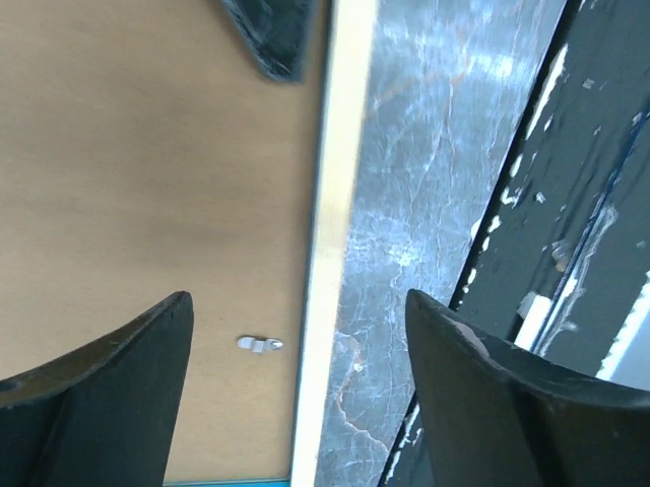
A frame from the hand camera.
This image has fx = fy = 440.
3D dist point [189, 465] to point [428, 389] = 20.3cm
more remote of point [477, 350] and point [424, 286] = point [424, 286]
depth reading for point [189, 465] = 26.2cm
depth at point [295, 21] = 14.6cm
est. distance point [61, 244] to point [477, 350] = 17.0cm
